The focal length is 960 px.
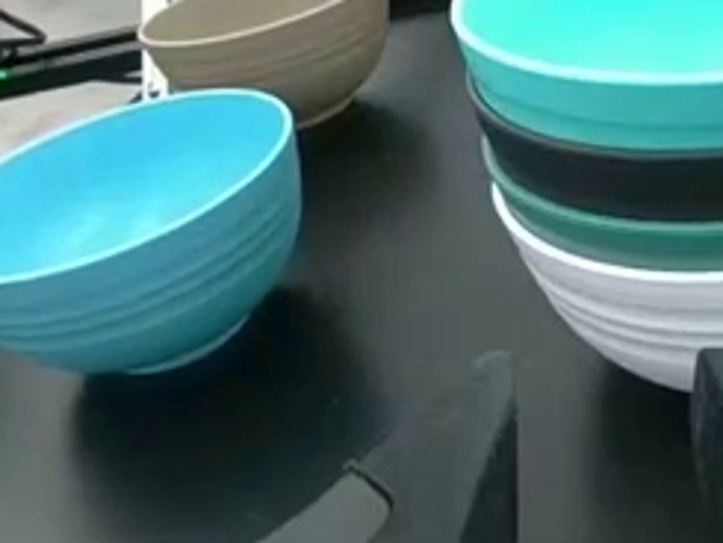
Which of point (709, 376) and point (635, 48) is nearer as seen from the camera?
point (709, 376)

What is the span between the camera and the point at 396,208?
473 millimetres

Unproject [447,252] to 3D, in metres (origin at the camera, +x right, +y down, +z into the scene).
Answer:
(0.039, -0.009, 0.422)

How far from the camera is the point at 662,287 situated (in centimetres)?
23.1

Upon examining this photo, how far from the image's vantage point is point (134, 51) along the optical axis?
84.2 cm

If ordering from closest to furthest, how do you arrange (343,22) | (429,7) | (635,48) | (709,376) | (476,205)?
(709,376) → (635,48) → (476,205) → (343,22) → (429,7)

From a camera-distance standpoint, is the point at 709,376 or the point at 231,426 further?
the point at 231,426

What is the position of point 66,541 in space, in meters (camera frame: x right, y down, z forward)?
(-0.098, 0.091, 0.346)

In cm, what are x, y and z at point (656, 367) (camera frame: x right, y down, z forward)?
(8.3, 2.7, 25.7)

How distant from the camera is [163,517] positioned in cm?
33.8

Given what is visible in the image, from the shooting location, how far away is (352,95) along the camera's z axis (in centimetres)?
60.1

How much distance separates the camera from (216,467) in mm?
351

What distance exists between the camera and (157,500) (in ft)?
1.138

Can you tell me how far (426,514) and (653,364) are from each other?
0.204m

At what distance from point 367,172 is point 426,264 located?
115 millimetres

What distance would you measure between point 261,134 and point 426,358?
5.21 inches

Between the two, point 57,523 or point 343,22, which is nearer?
point 57,523

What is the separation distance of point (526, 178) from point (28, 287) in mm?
181

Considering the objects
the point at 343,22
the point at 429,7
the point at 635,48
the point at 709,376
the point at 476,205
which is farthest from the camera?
the point at 429,7

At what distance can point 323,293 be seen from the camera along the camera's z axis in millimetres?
428

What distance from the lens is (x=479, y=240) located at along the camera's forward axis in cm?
42.3

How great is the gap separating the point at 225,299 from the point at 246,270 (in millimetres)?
14

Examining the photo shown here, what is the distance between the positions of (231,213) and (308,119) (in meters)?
0.246
